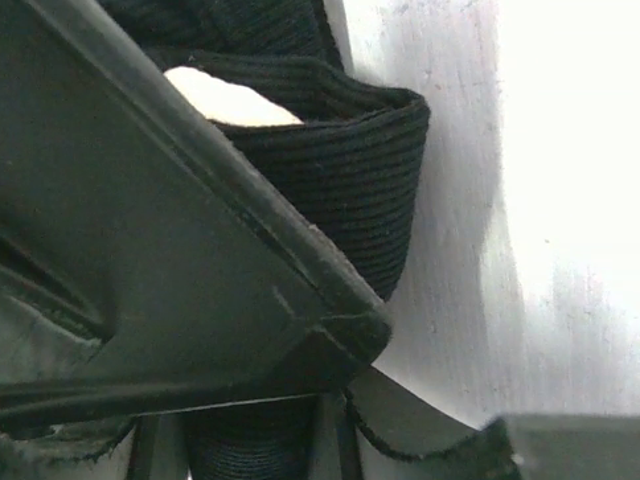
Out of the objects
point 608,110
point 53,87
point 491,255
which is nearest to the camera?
point 53,87

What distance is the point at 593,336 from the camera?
8.5cm

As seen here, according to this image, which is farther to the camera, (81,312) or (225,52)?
(225,52)

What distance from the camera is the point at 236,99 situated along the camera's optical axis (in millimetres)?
95

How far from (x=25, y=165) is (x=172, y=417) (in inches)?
2.34

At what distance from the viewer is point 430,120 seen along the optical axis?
9.5 cm

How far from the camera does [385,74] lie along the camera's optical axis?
0.323 ft

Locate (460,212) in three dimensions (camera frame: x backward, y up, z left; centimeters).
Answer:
(-9.7, 0.4, -2.3)

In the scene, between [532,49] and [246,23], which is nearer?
[532,49]

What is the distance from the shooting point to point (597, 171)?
2.97 inches

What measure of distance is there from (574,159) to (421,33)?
0.030 m

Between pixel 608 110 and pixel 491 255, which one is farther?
pixel 491 255

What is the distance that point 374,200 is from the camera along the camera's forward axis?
8.9 cm

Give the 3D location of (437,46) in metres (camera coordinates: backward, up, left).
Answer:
(-0.088, 0.029, -0.017)

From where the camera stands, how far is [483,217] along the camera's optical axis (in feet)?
0.306

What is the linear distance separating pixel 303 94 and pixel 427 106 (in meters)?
0.021

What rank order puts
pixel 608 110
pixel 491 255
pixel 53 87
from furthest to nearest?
pixel 491 255, pixel 608 110, pixel 53 87

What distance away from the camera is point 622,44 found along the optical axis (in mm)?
67

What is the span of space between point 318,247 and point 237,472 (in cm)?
6.7

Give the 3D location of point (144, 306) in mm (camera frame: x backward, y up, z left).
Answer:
(-59, -7, 19)

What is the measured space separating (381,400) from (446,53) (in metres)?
0.053

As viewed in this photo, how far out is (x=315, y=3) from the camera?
100 millimetres
